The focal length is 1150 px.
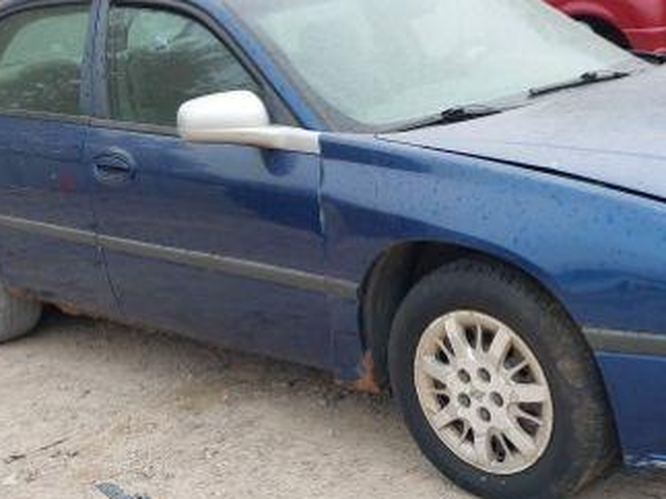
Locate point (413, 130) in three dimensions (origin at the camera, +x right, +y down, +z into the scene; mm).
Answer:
(244, -358, 3491)

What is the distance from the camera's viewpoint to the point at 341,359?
145 inches

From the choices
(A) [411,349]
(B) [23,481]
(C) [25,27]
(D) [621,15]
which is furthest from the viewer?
(D) [621,15]

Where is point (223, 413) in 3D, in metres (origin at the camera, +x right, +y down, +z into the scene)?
(-0.41, 0.62, 4.38)

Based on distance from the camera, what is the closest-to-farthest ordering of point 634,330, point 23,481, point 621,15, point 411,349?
point 634,330
point 411,349
point 23,481
point 621,15

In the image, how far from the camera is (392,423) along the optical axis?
4.07m

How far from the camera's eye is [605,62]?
168 inches

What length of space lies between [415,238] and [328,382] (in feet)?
4.45

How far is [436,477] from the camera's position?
11.8ft

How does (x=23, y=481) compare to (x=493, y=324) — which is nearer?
(x=493, y=324)

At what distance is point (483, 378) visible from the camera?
3239mm

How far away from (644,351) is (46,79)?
285 cm

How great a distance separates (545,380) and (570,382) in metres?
0.08

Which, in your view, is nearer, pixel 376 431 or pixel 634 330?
pixel 634 330

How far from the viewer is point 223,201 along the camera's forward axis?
12.6 feet

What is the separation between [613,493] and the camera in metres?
3.32

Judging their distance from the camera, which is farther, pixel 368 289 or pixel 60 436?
pixel 60 436

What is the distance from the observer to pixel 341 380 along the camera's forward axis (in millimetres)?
3759

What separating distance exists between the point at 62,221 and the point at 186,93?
869 millimetres

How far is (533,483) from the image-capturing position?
321cm

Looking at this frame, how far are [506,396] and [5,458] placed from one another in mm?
2036

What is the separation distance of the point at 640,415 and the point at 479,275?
1.96ft

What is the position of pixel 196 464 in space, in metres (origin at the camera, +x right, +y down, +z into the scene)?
(-0.46, 0.74, 3.98)
